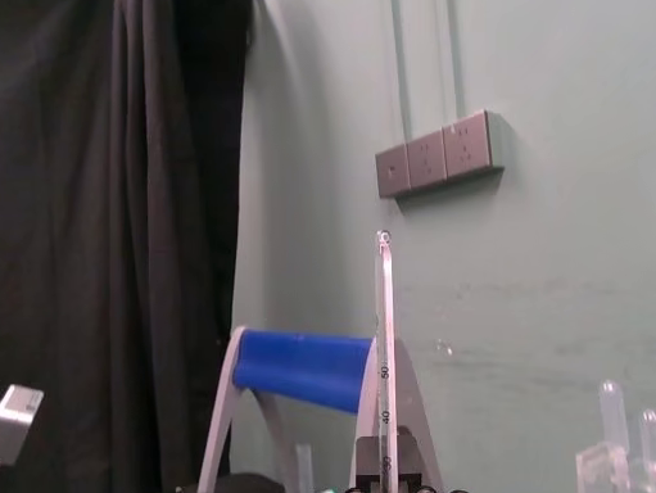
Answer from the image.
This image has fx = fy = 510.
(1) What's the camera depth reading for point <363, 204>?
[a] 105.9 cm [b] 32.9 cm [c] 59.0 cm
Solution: a
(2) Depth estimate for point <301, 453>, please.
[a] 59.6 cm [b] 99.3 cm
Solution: a
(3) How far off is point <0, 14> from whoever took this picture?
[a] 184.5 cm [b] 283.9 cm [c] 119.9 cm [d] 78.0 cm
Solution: c
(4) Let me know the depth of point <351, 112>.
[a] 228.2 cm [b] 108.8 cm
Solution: b
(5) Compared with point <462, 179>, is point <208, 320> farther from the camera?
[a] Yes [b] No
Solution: a
